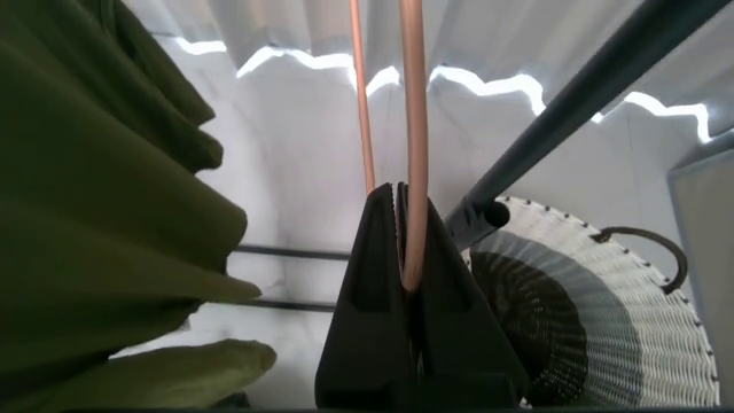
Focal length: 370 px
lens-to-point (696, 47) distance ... 101.7 centimetres.
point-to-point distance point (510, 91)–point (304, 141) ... 71.6 centimetres.
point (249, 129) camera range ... 116.4 centimetres.
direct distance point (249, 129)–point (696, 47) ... 130.8 centimetres.
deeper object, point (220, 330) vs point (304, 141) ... Point (304, 141).
